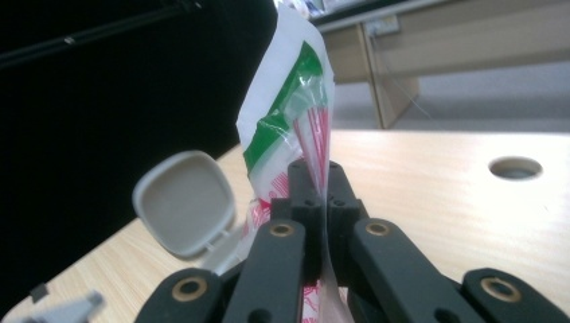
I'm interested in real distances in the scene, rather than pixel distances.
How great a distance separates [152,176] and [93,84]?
532mm

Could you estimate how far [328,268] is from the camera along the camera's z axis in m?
0.080

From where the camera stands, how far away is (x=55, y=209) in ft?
1.903

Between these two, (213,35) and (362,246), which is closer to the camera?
(362,246)

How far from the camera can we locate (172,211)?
0.759 feet

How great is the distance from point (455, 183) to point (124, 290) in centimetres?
46.2

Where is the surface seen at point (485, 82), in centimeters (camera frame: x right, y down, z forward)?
(144.1, -56.1, 207.3)

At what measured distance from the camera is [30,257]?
0.556 meters

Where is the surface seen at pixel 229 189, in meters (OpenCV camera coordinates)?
(-0.051, 0.026, 0.269)

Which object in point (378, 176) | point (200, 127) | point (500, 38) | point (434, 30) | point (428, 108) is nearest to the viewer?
point (378, 176)

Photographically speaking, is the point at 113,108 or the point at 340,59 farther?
the point at 340,59

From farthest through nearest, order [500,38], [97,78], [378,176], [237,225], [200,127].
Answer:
[500,38]
[200,127]
[97,78]
[378,176]
[237,225]

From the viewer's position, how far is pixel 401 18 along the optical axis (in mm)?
1539

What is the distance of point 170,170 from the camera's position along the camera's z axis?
22.7cm

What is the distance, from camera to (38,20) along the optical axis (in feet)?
1.813

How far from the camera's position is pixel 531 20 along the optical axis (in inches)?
48.83

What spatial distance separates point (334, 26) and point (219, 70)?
1.074m

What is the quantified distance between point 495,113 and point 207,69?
1.701 metres

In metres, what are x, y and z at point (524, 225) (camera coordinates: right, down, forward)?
(0.234, 0.062, 0.282)

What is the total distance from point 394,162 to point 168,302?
1.433ft

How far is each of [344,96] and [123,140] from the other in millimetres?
2316

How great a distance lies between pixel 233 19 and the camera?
83.7cm

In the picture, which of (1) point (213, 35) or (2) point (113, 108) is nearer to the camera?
(2) point (113, 108)
